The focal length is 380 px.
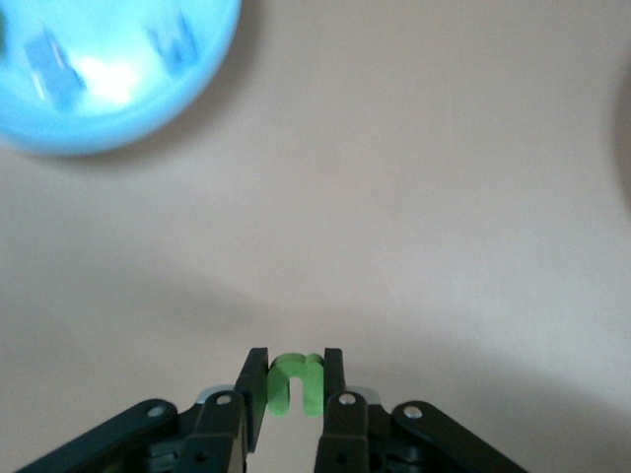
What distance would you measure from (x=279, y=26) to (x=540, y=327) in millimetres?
255

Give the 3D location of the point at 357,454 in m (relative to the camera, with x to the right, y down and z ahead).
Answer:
(0.009, 0.049, 0.087)

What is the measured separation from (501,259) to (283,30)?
0.200 meters

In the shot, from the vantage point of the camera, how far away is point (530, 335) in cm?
24.6

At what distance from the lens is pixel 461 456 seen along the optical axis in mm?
91

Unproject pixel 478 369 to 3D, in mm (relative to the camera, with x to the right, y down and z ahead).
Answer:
(103, 82, 243)

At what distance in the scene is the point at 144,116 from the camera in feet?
0.715

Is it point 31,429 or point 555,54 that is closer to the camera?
point 31,429

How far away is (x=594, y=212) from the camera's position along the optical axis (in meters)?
0.249

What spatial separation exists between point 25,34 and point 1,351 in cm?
18.8

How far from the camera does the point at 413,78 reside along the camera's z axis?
0.794 feet

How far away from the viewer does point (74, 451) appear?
9.3 centimetres

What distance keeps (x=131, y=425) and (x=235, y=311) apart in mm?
131

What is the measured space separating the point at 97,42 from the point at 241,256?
154 millimetres

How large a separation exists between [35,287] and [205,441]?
19.9 centimetres

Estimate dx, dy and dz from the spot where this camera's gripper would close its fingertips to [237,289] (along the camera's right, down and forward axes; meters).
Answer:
(-0.040, -0.032, 0.071)

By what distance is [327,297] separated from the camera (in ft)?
0.781

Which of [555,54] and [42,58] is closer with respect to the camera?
[42,58]

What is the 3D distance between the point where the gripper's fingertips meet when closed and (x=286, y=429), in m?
0.090

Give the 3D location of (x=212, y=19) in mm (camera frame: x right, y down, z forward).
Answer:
(-61, -128, 219)

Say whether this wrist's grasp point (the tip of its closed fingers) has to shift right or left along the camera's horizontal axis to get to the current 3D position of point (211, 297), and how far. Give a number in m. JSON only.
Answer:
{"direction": "left", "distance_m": 0.055}

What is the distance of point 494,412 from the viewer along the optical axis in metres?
0.244

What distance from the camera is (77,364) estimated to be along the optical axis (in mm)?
229

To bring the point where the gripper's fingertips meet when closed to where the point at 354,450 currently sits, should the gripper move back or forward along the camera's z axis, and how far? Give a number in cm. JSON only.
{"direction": "back", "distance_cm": 7.6}

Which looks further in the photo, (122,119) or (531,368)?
(531,368)
